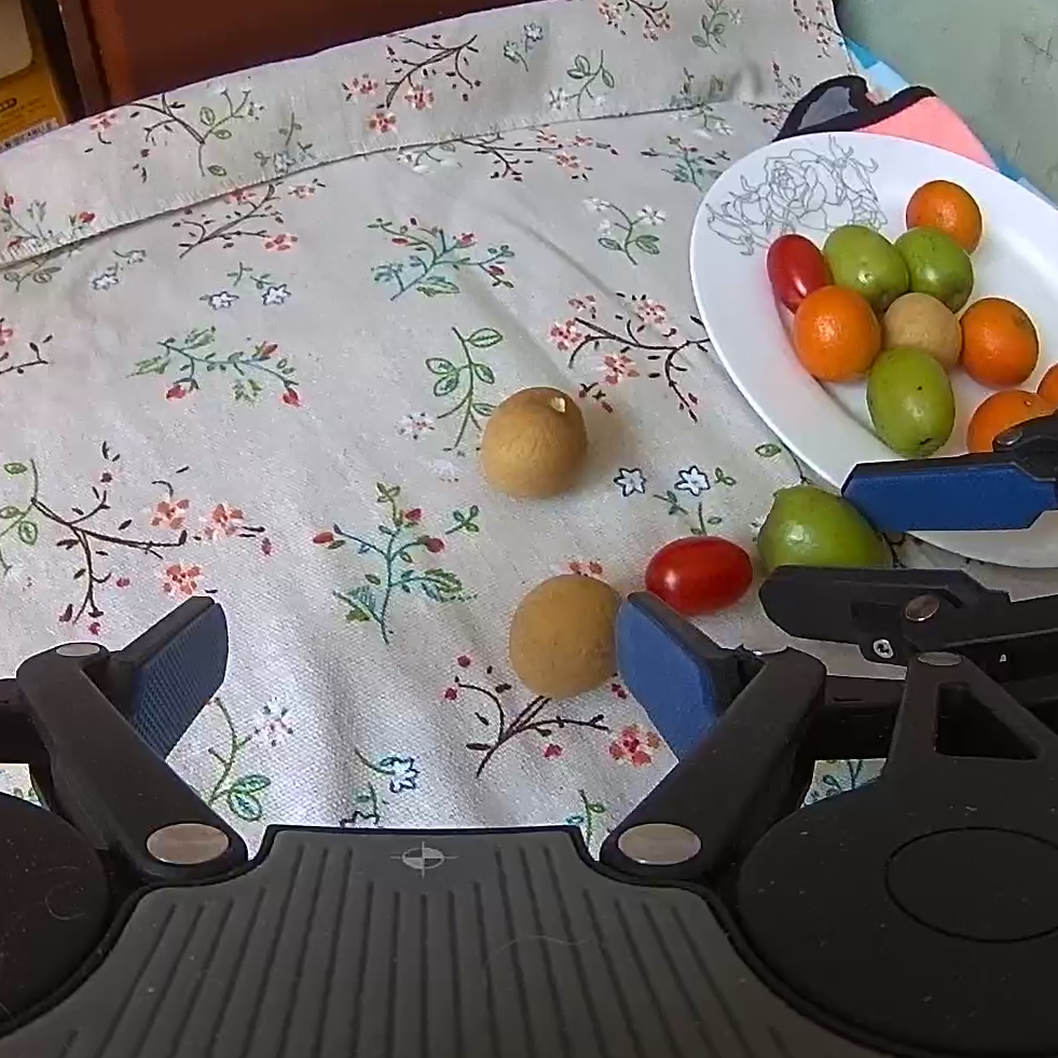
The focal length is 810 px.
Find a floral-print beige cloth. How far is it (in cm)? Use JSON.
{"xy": [211, 339], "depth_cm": 24.8}
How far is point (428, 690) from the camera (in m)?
0.181
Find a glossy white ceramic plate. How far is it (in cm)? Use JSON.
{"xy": [823, 183], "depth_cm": 28.5}
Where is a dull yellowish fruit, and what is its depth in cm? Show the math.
Position in the image: (535, 436)
Endpoints: (532, 387), (532, 497)
Apparent size = 497 - 387 = 110 px
Actual size ~ 2.8 cm
Distance = focal length * actual size / apparent size = 810 * 2.8 / 110 = 20.6 cm
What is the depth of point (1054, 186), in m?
0.342
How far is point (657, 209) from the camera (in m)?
0.293
